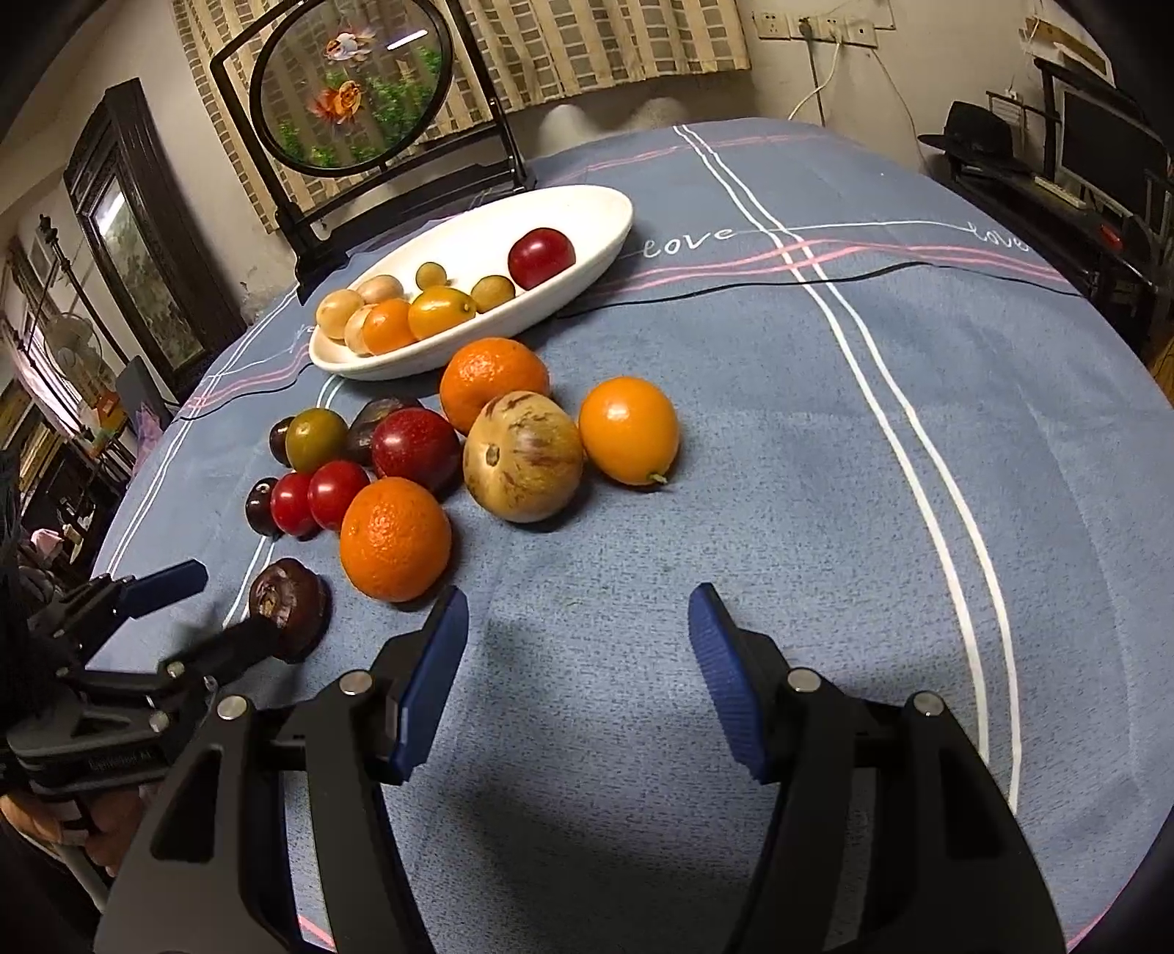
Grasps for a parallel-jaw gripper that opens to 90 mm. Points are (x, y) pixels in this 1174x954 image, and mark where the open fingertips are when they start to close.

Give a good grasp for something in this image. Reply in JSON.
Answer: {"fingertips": [[461, 484], [682, 404]]}

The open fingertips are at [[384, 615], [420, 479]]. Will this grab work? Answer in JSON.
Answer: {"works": false, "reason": "blocked"}

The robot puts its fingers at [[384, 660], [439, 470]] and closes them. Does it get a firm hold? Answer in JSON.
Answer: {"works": false, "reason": "blocked"}

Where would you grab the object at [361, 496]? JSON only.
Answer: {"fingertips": [[341, 578], [492, 521]]}

